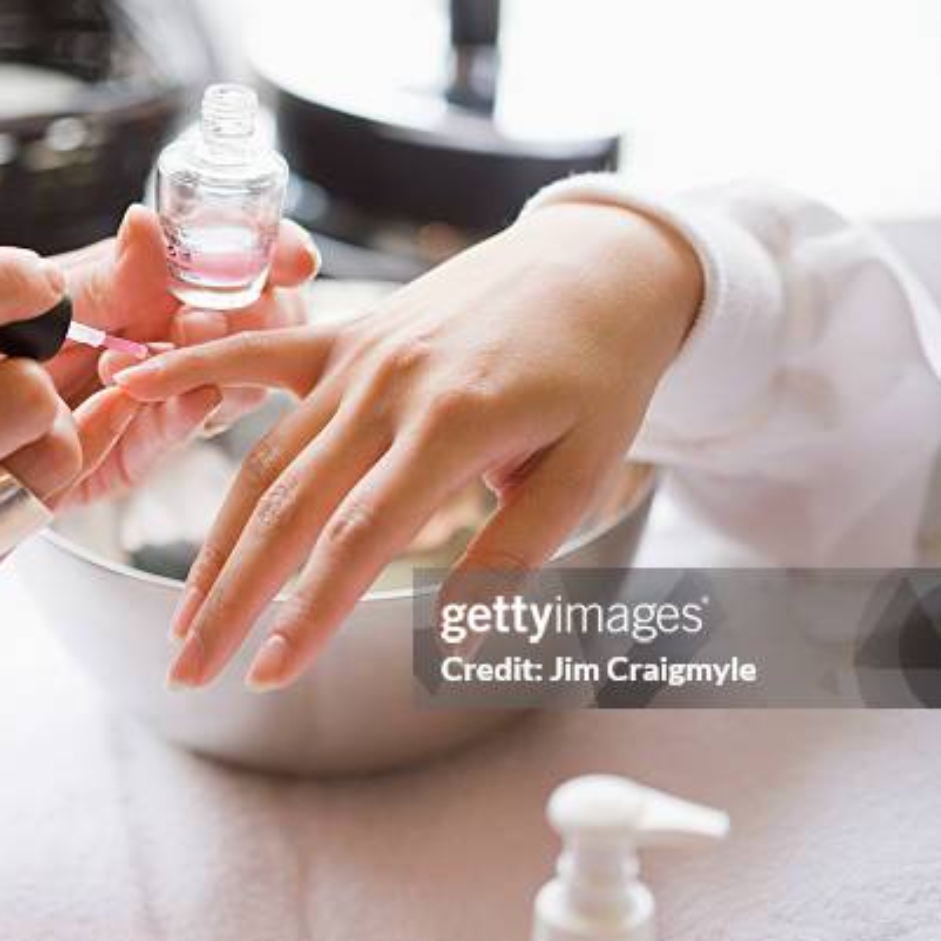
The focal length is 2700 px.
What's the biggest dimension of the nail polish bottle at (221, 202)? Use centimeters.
roughly 6.5 cm
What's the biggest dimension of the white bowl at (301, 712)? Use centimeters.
roughly 16.5 cm
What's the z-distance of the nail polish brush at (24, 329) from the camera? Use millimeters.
roughly 684 mm
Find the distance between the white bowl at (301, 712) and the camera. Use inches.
roughly 31.1 in
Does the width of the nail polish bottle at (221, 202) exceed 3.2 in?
no
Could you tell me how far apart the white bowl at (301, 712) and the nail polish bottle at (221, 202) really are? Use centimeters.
roughly 15.0 cm
